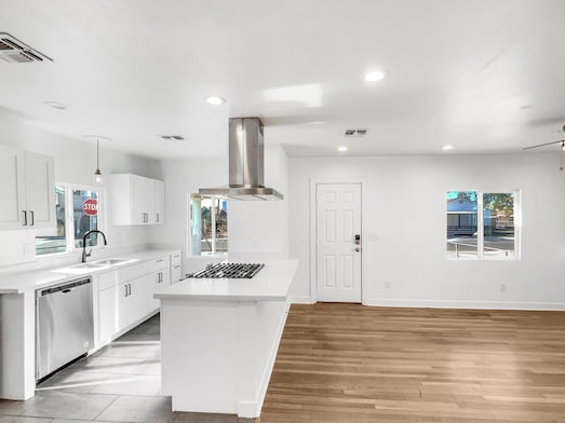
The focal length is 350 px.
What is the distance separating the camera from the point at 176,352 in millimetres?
2633

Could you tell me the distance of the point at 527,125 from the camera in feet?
12.4

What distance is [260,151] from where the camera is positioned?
356 cm

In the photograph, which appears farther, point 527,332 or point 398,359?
point 527,332

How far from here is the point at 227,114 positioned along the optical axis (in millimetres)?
3345

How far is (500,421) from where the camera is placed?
244cm

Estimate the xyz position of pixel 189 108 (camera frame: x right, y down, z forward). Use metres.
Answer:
(-0.81, -0.90, 3.17)

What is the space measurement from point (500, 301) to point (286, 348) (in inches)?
145

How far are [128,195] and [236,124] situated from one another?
243cm

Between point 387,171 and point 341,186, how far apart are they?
75 cm

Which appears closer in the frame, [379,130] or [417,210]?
[379,130]

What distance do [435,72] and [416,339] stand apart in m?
3.08

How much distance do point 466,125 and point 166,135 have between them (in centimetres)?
334

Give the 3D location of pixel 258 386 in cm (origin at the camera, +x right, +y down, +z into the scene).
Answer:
(-18, 133, 264)

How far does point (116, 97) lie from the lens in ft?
9.53

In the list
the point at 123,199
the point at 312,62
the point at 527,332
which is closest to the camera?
the point at 312,62

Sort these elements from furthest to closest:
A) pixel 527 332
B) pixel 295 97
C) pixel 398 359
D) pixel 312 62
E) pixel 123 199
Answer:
pixel 123 199 → pixel 527 332 → pixel 398 359 → pixel 295 97 → pixel 312 62

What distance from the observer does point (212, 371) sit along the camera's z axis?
2.60m

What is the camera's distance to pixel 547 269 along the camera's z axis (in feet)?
17.4

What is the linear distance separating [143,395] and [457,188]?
5.06 meters

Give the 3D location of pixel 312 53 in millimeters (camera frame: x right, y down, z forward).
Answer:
(179, -920, 2107)

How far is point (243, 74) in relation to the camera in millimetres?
2424
